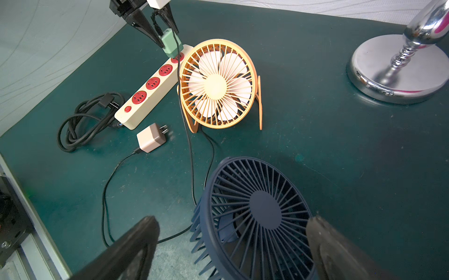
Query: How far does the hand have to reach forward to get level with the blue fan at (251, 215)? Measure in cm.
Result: 4.4 cm
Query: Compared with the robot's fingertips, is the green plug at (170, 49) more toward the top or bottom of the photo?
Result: Top
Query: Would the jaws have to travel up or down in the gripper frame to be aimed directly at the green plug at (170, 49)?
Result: Up
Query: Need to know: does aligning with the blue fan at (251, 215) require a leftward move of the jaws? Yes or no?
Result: No
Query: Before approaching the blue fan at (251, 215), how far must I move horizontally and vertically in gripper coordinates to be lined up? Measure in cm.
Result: Right: 2.2 cm and down: 4.6 cm
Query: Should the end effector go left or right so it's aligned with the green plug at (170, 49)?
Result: Left
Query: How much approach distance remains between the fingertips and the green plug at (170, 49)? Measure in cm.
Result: 35.3 cm
